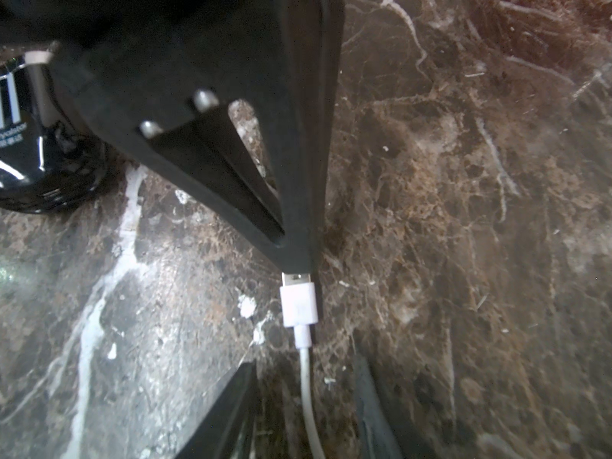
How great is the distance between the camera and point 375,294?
115 mm

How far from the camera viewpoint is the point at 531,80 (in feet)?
0.52

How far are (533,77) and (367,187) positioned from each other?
132 mm

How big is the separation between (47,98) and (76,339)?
3.95 inches

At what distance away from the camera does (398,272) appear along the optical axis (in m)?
0.12

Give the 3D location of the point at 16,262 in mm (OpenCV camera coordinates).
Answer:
(-137, 15, 121)

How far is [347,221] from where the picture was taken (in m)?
0.13

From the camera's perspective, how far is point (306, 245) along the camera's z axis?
8.7 centimetres

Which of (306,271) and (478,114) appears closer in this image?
(306,271)

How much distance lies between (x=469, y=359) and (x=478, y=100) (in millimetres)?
135

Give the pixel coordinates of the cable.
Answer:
[311, 422]

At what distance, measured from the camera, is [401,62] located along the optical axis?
164 mm

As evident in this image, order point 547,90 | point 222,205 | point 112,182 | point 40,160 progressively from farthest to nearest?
point 547,90 > point 112,182 > point 40,160 > point 222,205

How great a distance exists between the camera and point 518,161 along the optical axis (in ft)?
0.45

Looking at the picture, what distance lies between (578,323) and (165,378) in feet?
0.58

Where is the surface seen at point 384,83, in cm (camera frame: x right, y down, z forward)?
(4.8, -8.4, 15.8)

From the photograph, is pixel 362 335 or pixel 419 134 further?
pixel 419 134

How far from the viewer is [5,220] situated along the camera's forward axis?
0.421ft
